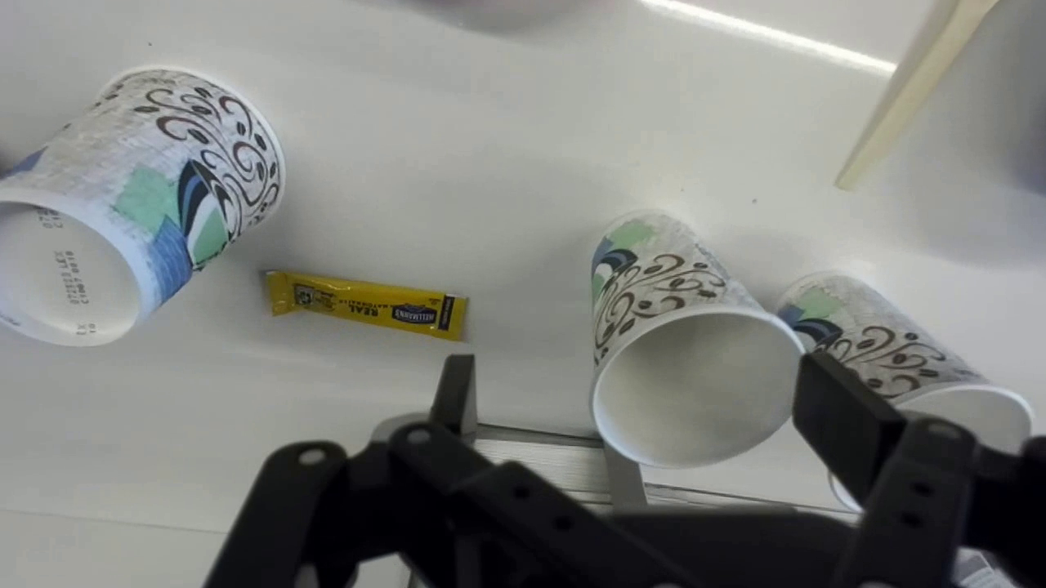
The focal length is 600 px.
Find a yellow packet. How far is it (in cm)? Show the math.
Location: (368, 305)
Edge pixels: (266, 290), (465, 319)
Size in the image = sqrt((465 - 266)^2 + (319 - 290)^2) = 201 px
Actual size ≈ 11.3 cm
Depth = focal length * actual size / size in the image = 600 * 11.3 / 201 = 33.7 cm
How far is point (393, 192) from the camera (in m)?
0.314
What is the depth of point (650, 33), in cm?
27.4
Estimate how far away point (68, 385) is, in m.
0.382
